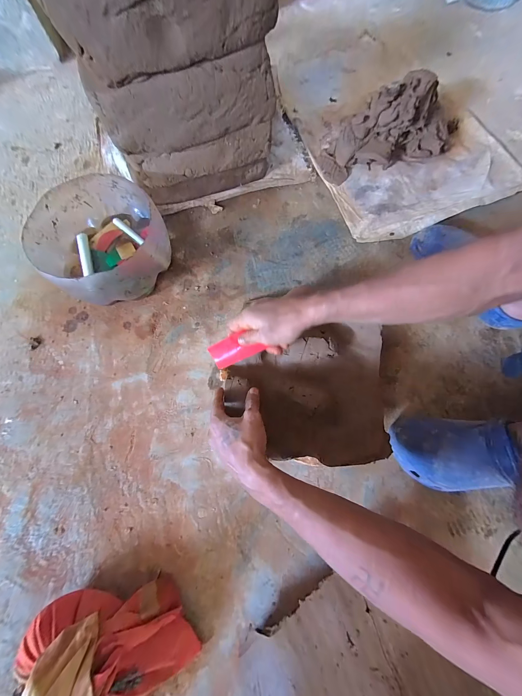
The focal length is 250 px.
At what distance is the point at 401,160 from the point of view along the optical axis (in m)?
0.619

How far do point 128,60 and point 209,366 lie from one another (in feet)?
1.541

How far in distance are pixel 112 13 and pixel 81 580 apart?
0.789m

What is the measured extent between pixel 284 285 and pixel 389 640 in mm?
558

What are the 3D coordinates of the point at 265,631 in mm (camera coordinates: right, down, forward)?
(5, 370, 330)

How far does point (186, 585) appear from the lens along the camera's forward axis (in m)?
0.393

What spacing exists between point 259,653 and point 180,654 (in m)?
0.117

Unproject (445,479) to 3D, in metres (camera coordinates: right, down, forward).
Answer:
(0.285, 0.204, 0.391)

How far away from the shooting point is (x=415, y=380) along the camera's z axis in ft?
1.576

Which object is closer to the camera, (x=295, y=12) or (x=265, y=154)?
(x=265, y=154)

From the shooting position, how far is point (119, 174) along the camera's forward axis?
65.8cm

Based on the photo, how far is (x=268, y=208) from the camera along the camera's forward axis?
61.1 centimetres

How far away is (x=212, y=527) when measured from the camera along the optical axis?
42.0cm

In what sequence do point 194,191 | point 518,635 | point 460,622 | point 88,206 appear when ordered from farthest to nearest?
point 194,191, point 88,206, point 460,622, point 518,635

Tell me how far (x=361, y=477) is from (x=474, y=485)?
15.7cm

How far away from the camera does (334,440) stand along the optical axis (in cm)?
38.6

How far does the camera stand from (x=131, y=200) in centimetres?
54.4

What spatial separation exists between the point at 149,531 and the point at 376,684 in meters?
0.358

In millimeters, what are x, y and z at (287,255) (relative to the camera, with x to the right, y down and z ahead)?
(59, -208, 570)

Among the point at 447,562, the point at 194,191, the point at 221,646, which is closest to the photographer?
the point at 447,562

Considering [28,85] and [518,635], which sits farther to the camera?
[28,85]

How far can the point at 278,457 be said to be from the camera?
0.382 meters
